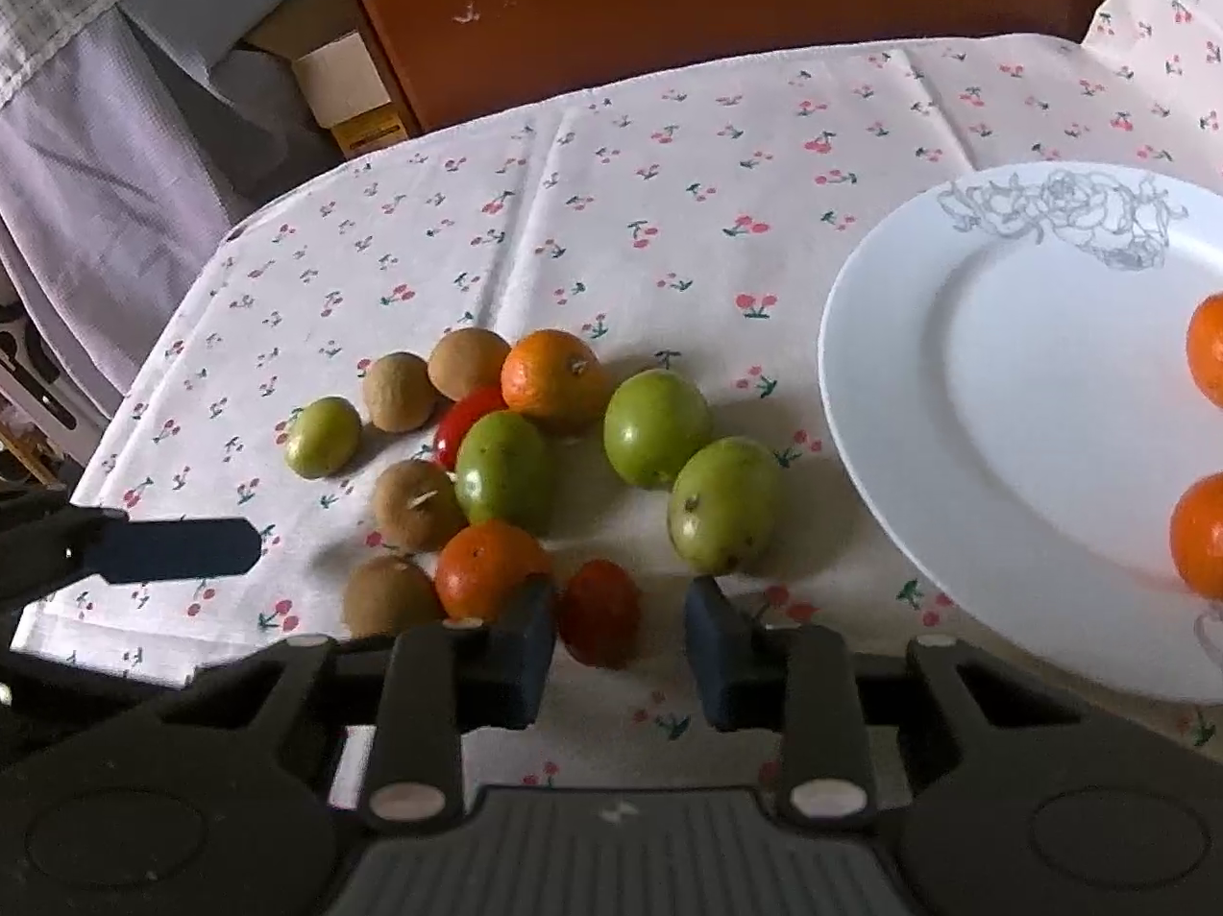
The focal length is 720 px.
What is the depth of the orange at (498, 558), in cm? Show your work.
Real span ≈ 2.9 cm
Edges: (442, 604), (529, 534)
Span in pixels = √((529 - 442)² + (604 - 534)²) = 112 px
Depth = focal length × real span / span in pixels = 720 × 2.9 / 112 = 18.6 cm
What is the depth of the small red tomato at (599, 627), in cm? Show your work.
Real span ≈ 2.6 cm
Edges: (599, 559), (599, 668)
Span in pixels = 668 - 559 = 109 px
Depth = focal length × real span / span in pixels = 720 × 2.6 / 109 = 17.2 cm
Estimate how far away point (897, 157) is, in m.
0.28
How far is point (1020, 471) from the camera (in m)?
0.17
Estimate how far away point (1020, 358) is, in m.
0.19
